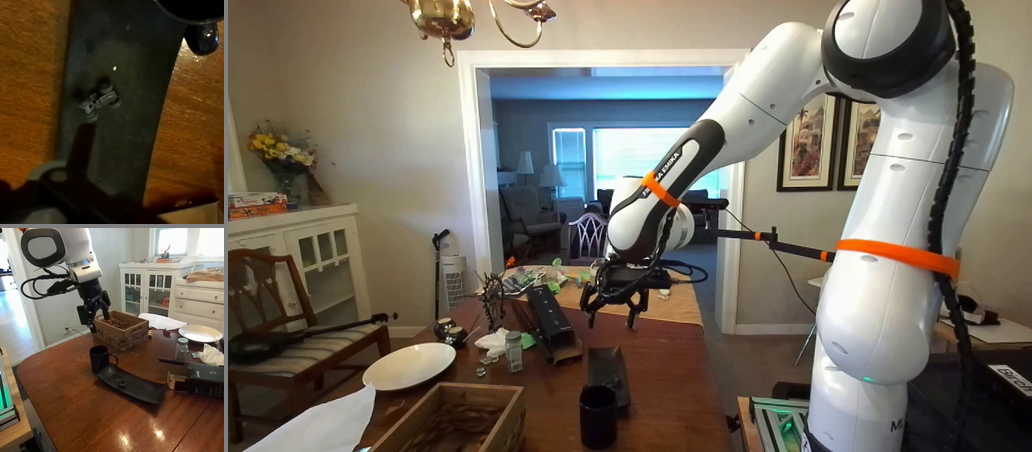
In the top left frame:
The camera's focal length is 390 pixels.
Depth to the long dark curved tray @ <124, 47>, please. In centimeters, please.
Close to 36.2 centimeters.
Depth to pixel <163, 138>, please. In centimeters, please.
Close to 43.3 centimeters.
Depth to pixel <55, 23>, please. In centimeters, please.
Close to 35.5 centimeters.
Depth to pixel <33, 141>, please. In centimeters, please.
Close to 41.4 centimeters.
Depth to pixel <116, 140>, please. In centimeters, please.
Close to 41.0 centimeters.
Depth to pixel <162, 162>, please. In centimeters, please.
Close to 44.9 centimeters.
